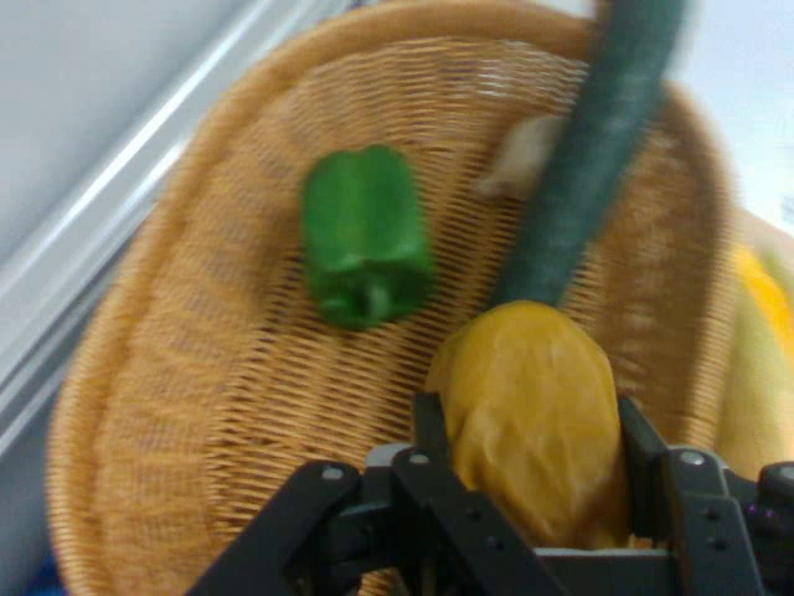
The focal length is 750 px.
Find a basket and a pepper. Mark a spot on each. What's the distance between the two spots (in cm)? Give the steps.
Basket: at (187, 410), depth ≈ 37.7 cm
Pepper: at (365, 237), depth ≈ 35.4 cm
Gap in the image plane ≈ 12.3 cm
Depth gap = 37.7 - 35.4 = 2.3 cm
Straight-line distance = sqrt(gap in the image plane^2 + depth gap^2) = sqrt(12.3^2 + 2.3^2) = 12.5 cm
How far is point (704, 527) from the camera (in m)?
0.107
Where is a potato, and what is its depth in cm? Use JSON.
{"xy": [532, 424], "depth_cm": 15.9}
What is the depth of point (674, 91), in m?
0.375
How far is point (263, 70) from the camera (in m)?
0.395
